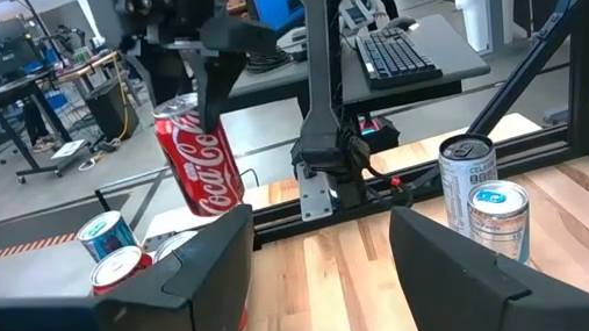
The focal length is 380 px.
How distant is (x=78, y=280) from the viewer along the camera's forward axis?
2.17 metres

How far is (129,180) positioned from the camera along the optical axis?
3185mm

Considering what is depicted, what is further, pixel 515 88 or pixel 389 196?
pixel 389 196

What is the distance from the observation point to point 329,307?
0.47 metres

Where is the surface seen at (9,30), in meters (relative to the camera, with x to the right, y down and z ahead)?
(-2.659, -1.257, 3.398)

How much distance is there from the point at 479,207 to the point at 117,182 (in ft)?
10.89

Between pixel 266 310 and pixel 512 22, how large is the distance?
3.57m

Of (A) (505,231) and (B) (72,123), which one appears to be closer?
(A) (505,231)

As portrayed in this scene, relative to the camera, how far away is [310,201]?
0.64m

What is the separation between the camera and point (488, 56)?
321.8cm

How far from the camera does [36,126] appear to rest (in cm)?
404.6

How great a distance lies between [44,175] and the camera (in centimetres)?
388.7

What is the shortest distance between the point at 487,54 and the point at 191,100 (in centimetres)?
350.9

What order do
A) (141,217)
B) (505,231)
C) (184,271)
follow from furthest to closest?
(141,217) > (505,231) > (184,271)

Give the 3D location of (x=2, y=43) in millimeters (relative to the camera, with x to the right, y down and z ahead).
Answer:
(-2709, -1132, 3381)

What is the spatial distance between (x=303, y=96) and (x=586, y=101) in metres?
0.56

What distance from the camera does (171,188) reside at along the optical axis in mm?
2838

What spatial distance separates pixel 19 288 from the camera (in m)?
2.27

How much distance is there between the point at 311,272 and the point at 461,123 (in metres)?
2.25

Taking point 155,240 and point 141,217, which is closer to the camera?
point 155,240

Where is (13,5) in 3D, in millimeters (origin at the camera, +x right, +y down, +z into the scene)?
(-3348, -1907, 4324)

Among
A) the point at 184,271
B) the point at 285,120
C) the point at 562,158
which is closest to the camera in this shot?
the point at 184,271

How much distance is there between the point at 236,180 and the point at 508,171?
0.43 meters
